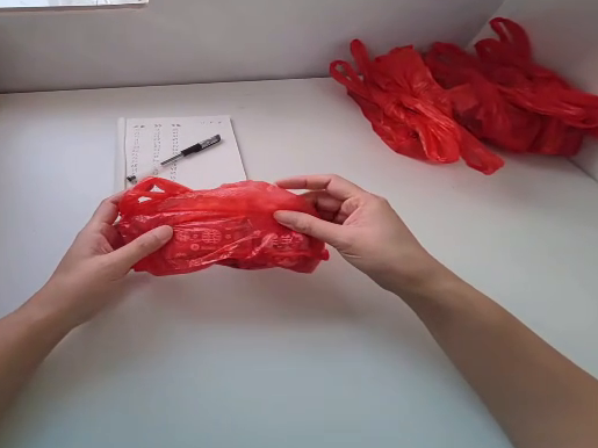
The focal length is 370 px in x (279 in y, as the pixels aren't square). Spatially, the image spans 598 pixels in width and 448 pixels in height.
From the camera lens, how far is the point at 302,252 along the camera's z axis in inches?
12.63

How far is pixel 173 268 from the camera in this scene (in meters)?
0.30

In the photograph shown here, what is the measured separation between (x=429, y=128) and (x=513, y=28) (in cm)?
27.7

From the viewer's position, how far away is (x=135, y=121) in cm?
43.8

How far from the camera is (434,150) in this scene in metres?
0.46

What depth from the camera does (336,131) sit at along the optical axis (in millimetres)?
520

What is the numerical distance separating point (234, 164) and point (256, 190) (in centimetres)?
14.3

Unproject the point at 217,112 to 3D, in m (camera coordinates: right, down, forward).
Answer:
(-0.109, -0.204, 0.482)

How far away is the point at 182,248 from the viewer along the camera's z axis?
11.58 inches

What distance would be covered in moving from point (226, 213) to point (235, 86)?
1.078ft

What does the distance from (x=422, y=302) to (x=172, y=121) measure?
1.240ft

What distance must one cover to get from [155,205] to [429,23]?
563 millimetres

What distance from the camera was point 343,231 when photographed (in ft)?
1.00

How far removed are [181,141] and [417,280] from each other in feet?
1.04

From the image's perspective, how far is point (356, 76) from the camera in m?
0.55

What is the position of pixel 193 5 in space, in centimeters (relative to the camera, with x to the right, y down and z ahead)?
(-12.9, -38.1, 40.7)

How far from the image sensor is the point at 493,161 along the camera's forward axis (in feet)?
1.54

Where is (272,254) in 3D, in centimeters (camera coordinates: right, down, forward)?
(-2.3, 3.1, 31.0)
